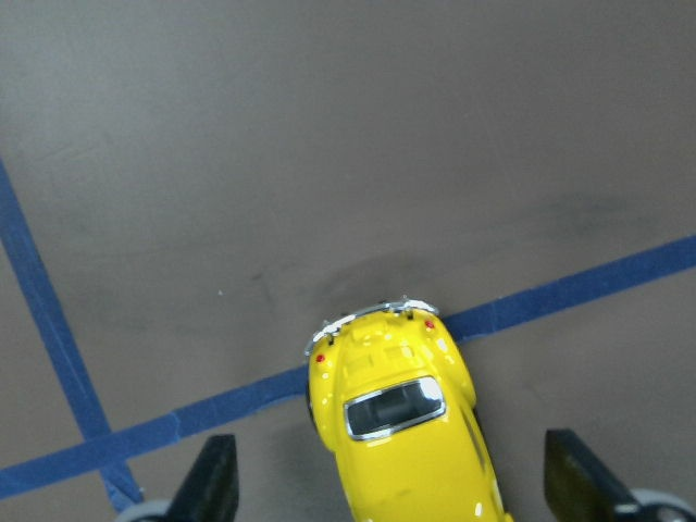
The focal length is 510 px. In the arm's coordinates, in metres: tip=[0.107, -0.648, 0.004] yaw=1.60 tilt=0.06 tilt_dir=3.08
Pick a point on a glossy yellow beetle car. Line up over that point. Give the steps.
Glossy yellow beetle car: pixel (402, 446)
Where the gripper would land: (387, 443)
Error right in the picture ≈ 0.002 m
Error up in the picture ≈ 0.012 m
Picture right, in the arm's axes = (cos(yaw), sin(yaw)) = (cos(1.60), sin(1.60)) = (-0.029, 1.000)
Picture up, in the arm's axes = (-sin(yaw), cos(yaw)) = (-1.000, -0.029)
Move = error right * picture right + error up * picture up = 0.002 * (-0.029, 1.000) + 0.012 * (-1.000, -0.029) = (-0.012, 0.002) m
Target = tip + move = (0.107, -0.648) + (-0.012, 0.002) = (0.095, -0.646) m
Length of the move = sqrt((-0.012)^2 + 0.002^2) = 0.012 m
Lined up before the move (within 0.02 m)? 0.012 < 0.02, so yes
